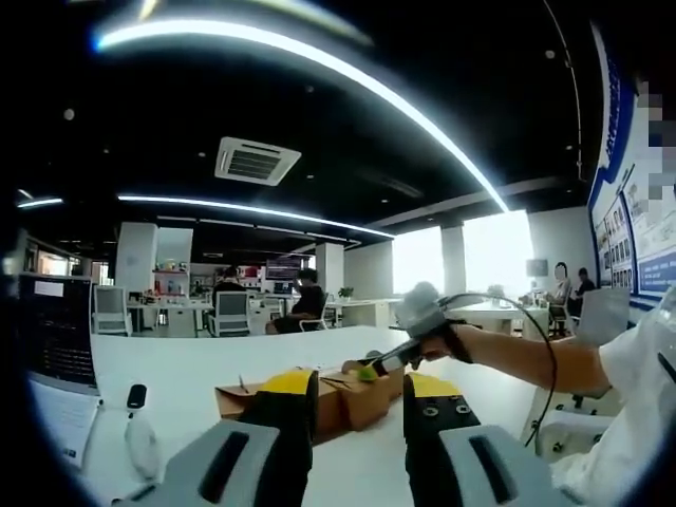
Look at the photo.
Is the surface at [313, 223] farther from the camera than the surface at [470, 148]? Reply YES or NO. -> YES
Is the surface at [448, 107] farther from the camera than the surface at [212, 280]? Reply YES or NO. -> NO
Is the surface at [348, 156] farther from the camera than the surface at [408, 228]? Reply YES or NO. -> NO
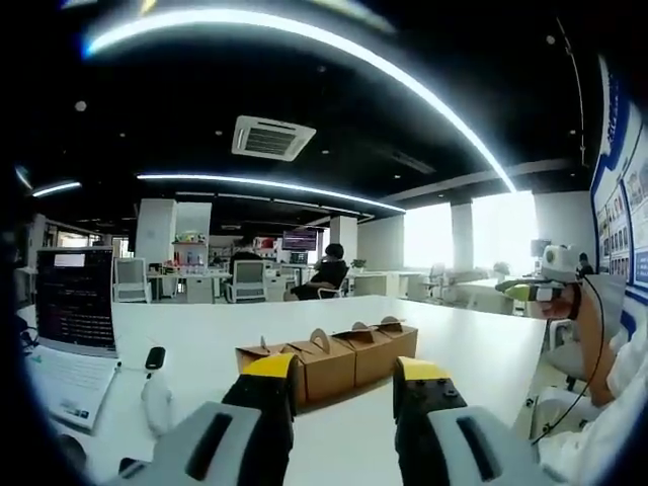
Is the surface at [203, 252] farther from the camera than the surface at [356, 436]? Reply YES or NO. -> YES
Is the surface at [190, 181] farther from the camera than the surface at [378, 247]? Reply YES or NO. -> NO
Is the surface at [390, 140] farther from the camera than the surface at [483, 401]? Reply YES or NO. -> YES
